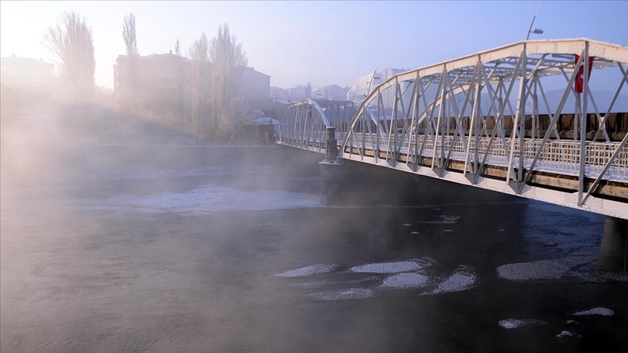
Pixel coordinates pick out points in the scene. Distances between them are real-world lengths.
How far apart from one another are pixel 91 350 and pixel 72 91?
48.1 m

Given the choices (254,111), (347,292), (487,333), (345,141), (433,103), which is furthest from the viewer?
(254,111)

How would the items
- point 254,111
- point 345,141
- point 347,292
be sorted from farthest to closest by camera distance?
point 254,111 > point 345,141 > point 347,292

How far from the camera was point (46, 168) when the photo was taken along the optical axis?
146 ft

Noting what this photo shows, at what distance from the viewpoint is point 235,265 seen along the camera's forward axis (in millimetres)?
19250

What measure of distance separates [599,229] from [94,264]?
2279 centimetres

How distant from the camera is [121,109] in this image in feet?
199

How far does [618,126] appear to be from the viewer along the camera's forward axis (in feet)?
70.2

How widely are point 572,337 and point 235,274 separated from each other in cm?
1043

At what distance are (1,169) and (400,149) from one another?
110 ft

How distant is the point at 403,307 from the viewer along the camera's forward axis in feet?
48.8

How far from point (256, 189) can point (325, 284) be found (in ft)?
85.5

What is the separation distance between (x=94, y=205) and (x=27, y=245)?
11706mm

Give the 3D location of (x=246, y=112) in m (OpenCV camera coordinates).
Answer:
(-8.53, -7.99, 65.75)

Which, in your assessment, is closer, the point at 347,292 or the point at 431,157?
the point at 347,292

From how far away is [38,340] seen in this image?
12.4 metres

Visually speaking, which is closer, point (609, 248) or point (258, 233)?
point (609, 248)

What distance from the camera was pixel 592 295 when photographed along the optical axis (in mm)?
15609

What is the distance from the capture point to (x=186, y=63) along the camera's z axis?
6812 centimetres

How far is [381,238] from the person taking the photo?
80.5ft

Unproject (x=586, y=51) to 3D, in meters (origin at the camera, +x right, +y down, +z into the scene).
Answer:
(5.68, -2.59, 10.90)

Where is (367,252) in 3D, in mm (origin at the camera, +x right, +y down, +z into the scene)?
(2219, 3155, 21750)
